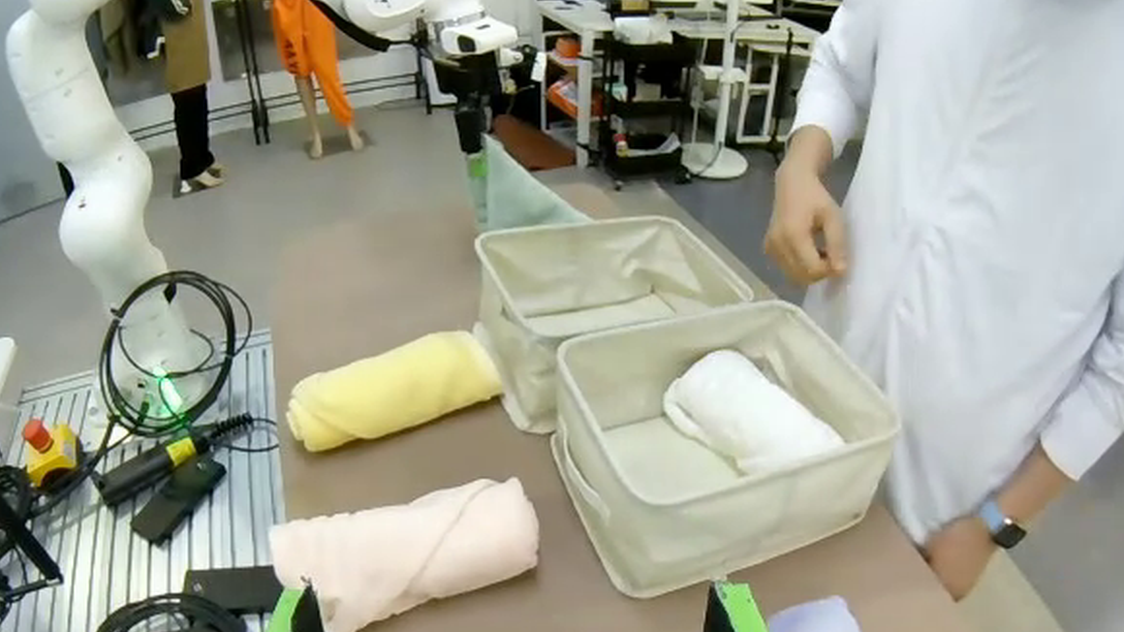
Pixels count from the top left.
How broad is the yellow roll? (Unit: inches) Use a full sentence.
The true width of the yellow roll is 3.3 inches.

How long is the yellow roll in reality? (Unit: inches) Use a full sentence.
Physically, the yellow roll is about 9.0 inches in length.

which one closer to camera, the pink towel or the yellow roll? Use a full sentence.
Measured from the camera, the closer of the pink towel and the yellow roll is the pink towel.

